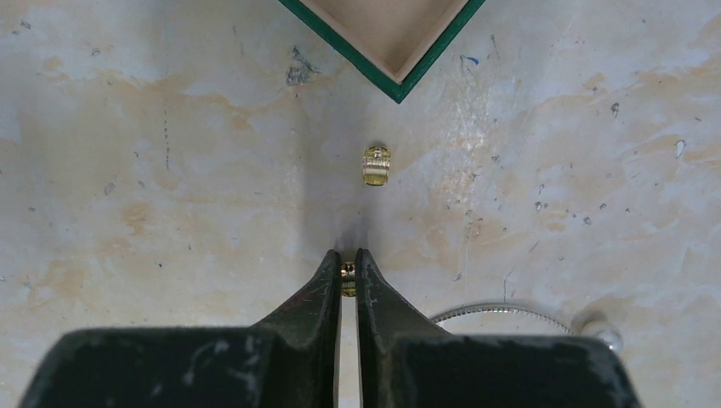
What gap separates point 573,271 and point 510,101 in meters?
0.077

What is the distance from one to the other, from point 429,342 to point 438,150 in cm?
10.8

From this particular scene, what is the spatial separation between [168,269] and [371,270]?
3.66 inches

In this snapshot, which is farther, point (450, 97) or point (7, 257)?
point (7, 257)

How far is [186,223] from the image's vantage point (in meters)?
0.146

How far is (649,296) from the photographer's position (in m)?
0.156

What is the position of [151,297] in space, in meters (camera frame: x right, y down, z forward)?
(-0.092, 0.040, 0.160)

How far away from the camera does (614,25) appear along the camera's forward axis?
0.117 metres

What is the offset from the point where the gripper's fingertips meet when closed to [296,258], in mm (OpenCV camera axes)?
(-23, 1, 3)

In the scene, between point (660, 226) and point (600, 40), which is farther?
point (660, 226)

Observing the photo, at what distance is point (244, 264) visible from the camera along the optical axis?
0.502 ft

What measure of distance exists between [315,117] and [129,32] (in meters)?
0.066

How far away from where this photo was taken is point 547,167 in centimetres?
13.5

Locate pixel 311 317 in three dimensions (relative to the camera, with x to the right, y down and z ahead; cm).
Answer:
(-1.1, 2.4, 8.1)

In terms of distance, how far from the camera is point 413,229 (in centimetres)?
14.5

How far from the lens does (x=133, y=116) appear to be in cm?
13.0

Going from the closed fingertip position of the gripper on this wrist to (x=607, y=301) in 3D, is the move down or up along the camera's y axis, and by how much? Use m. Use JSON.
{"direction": "down", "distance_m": 0.021}

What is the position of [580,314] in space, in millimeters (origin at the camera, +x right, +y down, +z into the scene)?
(96, 47, 160)

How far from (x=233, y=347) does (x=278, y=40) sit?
0.365 feet

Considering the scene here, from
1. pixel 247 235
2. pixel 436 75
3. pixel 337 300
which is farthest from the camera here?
pixel 247 235

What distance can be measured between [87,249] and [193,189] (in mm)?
57

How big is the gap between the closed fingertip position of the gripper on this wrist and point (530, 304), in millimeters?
81

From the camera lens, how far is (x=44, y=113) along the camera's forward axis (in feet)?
0.427

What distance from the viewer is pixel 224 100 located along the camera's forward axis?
128 mm

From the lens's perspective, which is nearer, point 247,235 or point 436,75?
point 436,75

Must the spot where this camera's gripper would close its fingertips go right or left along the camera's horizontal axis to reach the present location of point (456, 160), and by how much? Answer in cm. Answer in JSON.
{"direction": "right", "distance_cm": 3.9}

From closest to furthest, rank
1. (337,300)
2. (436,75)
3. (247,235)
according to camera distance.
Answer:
(337,300), (436,75), (247,235)
